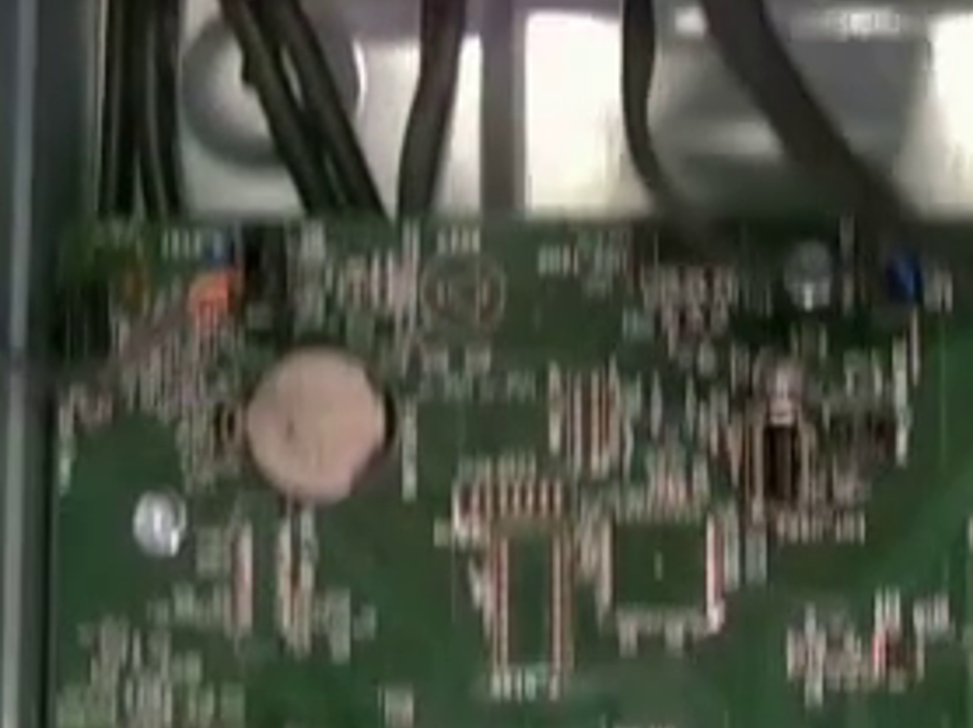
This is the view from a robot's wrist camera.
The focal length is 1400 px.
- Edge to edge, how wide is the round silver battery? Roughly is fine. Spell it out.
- Two centimetres
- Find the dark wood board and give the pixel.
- No dark wood board visible
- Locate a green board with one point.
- (624, 568)
